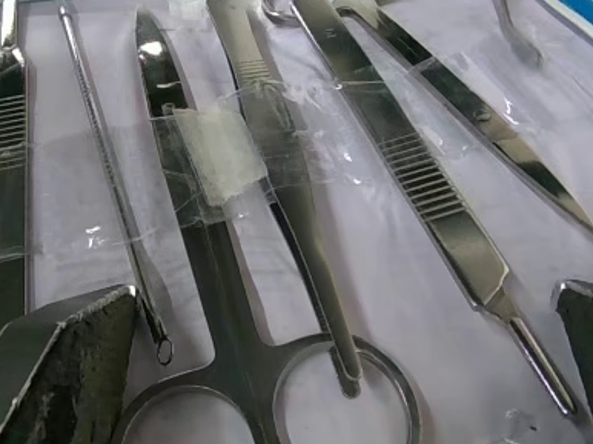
Between point x=414, y=25 and point x=351, y=223, which is further from where the shot was taken?
A. point x=414, y=25
B. point x=351, y=223
A.
Between point x=108, y=86 and point x=533, y=372, which is further from where the shot was taken?
A. point x=108, y=86
B. point x=533, y=372
A.
Between point x=559, y=432 and point x=275, y=217, which is further from where the shot was taken?
A. point x=559, y=432
B. point x=275, y=217
B.
